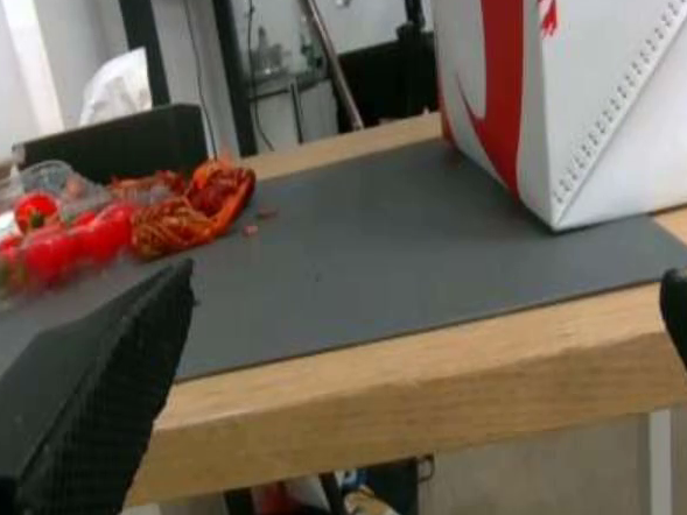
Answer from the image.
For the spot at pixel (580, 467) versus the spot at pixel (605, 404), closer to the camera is the spot at pixel (605, 404).
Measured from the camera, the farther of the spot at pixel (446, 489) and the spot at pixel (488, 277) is the spot at pixel (446, 489).
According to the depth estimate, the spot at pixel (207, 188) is 47.9 cm from the camera.
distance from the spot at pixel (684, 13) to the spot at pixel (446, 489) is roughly 132.9 cm
